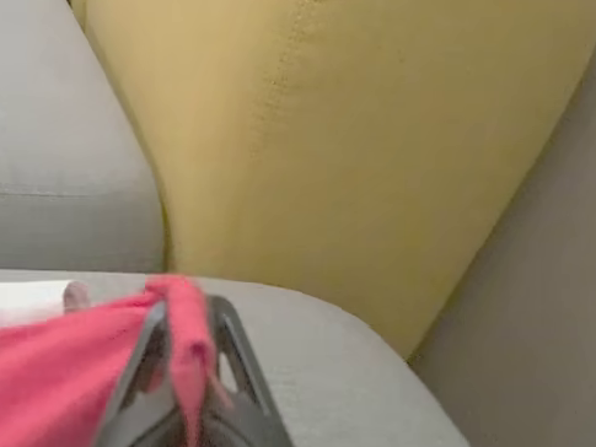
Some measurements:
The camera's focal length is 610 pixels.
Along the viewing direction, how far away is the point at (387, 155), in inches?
21.6 inches
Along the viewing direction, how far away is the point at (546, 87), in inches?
22.4 inches
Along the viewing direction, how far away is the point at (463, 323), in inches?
28.3 inches
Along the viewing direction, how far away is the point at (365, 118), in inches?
20.5 inches
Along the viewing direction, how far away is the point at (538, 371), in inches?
25.0 inches
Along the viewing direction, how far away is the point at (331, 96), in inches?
19.8 inches
